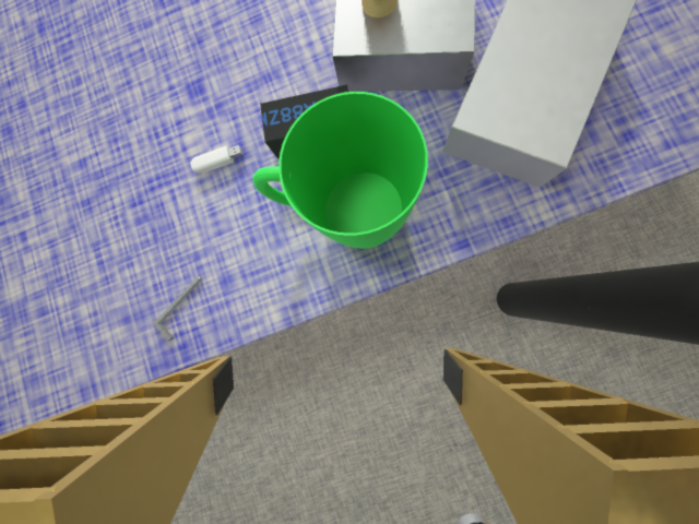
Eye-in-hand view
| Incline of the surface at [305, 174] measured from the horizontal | 86° |
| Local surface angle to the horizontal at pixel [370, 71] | 90° |
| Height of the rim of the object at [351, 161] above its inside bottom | 10.7 centimetres |
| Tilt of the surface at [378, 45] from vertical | 90° |
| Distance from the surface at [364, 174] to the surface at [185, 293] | 20.7 centimetres |
